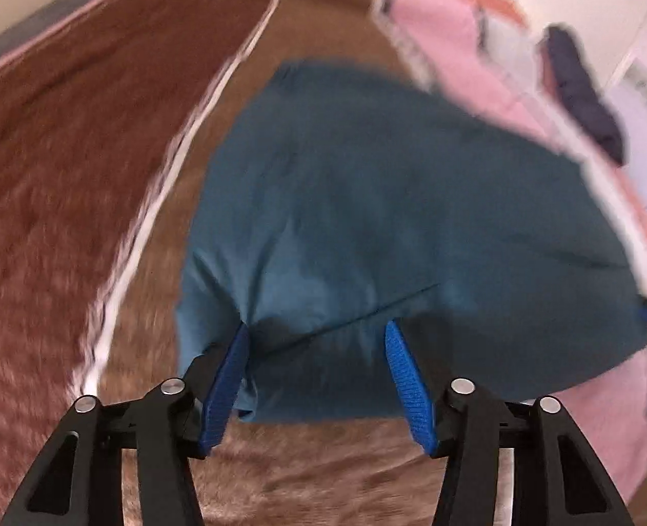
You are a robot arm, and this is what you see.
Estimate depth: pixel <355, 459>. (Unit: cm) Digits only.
16.9

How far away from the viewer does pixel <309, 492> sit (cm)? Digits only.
15.2

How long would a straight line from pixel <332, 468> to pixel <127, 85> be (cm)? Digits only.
42.4

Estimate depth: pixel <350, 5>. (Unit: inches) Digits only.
28.7

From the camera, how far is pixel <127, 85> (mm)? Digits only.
276

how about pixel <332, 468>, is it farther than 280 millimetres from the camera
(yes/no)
no

